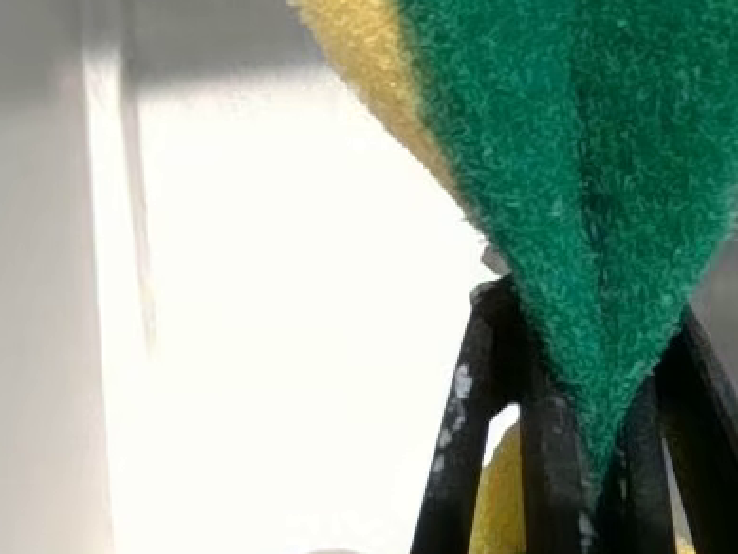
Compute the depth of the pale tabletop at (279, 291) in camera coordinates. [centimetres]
52.2 cm.

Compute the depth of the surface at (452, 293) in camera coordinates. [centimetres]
52.4 cm.

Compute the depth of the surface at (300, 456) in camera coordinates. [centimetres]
48.2 cm.

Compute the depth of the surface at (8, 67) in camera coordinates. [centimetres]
41.7 cm.

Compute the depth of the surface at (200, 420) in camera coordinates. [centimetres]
49.1 cm.

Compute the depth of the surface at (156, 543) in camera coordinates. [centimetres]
41.9 cm.

